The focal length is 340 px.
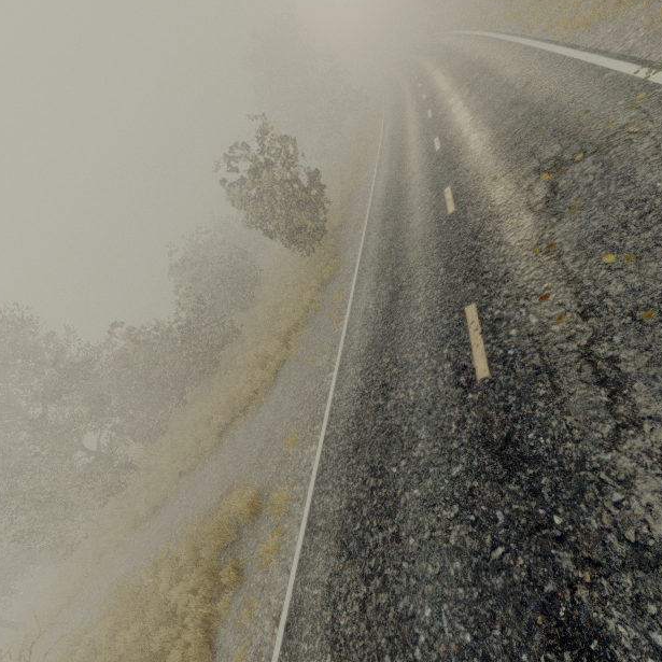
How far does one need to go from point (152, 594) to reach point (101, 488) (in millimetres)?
9230

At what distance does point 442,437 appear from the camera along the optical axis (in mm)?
4392

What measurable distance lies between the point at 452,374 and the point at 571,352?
5.00ft

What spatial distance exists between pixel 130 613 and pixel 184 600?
9.11 ft

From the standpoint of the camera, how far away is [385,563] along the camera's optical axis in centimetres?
399

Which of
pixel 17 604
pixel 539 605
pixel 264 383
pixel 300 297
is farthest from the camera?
pixel 17 604

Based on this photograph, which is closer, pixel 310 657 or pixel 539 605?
pixel 539 605

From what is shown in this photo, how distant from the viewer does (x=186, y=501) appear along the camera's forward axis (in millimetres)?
12263

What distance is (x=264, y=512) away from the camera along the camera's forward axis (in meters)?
7.29

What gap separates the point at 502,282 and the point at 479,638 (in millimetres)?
4313

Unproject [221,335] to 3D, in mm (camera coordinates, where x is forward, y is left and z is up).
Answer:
(19591, 6234, -247)

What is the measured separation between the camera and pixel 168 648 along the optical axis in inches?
272

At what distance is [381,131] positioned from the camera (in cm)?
2525

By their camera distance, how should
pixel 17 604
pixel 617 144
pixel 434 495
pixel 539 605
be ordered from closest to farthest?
pixel 539 605 → pixel 434 495 → pixel 617 144 → pixel 17 604

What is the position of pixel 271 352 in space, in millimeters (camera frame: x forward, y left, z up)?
(13026, 2237, -816)

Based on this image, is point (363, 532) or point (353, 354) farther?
point (353, 354)

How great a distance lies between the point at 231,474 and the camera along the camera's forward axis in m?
10.5

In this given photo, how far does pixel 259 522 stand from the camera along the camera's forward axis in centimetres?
720

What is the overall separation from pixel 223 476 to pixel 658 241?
1145 cm

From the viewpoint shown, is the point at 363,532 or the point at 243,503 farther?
the point at 243,503

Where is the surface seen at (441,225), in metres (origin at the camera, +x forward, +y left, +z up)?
(8.03, -2.58, 2.45)

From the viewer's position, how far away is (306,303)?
43.7 feet

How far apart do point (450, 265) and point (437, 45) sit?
31668 millimetres
